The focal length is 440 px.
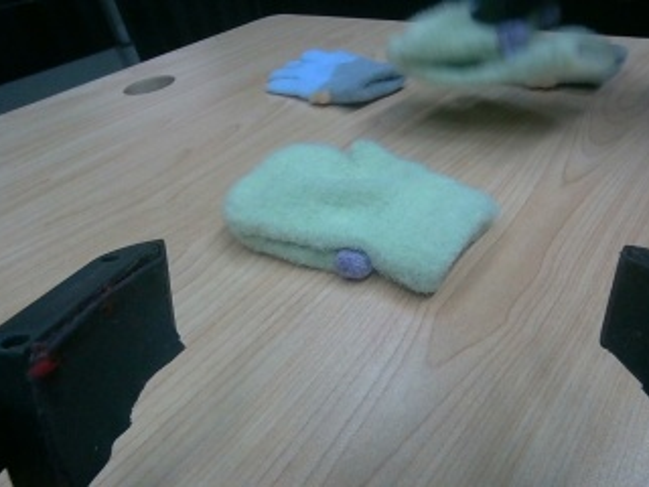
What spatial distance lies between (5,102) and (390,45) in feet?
5.40

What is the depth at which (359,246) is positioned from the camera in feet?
0.58

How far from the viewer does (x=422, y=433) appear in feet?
0.42

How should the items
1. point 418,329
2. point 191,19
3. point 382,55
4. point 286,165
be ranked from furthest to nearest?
point 191,19, point 382,55, point 286,165, point 418,329

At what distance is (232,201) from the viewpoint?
0.663 feet

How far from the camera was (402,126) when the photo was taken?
287 millimetres

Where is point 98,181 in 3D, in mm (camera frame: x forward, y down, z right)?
(291, -40, -145)

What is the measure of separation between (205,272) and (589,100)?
26.2 centimetres

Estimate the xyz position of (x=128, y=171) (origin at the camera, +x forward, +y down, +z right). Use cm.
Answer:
(29.6, -4.7, -12.8)

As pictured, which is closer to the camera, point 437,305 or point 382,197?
point 437,305

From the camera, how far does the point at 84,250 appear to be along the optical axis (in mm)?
231

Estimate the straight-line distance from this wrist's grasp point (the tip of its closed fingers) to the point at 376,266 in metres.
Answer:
0.06

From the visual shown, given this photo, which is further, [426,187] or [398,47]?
[398,47]

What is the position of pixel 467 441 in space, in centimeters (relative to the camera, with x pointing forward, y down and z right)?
(12.5, 5.7, 4.1)

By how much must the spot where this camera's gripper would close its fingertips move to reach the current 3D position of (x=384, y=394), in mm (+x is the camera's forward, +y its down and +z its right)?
(28, 41, 4)

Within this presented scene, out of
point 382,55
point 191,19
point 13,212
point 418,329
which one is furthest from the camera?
point 191,19

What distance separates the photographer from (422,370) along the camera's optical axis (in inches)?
5.72

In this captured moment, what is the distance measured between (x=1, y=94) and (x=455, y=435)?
1779 millimetres

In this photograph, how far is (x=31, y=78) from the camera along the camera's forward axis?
4.858 feet

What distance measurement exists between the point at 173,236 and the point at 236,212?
49 mm

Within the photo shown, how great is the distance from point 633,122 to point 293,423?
0.26 m

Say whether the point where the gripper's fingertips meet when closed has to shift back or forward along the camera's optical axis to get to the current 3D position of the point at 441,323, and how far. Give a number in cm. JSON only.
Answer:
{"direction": "forward", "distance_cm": 4.6}

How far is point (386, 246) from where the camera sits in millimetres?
172

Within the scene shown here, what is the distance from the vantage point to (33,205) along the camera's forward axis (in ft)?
0.91

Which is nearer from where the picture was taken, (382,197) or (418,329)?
(418,329)

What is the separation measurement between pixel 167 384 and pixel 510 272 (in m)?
0.14

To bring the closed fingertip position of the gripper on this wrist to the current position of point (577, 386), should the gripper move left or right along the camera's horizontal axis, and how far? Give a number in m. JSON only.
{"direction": "right", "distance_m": 0.063}
